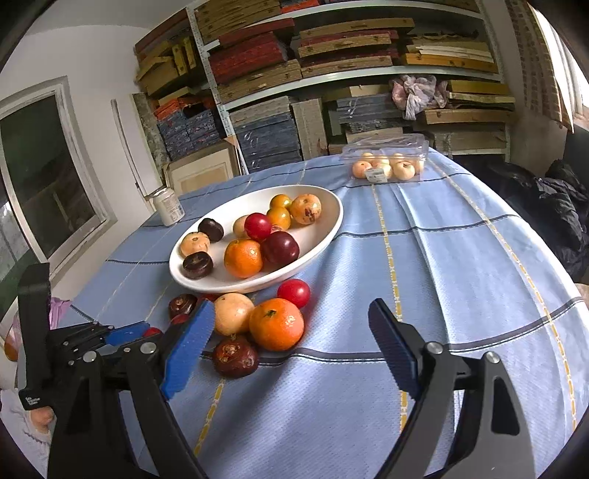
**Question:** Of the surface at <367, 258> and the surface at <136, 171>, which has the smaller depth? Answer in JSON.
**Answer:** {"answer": "surface at <367, 258>"}

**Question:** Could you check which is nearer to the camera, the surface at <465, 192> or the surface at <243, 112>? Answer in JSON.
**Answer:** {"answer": "surface at <465, 192>"}

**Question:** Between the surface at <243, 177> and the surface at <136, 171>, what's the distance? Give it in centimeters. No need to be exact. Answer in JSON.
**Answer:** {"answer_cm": 119}

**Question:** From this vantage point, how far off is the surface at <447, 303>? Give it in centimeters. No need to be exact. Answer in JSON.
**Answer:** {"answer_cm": 16}

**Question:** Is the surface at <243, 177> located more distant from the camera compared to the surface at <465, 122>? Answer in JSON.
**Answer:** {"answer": false}

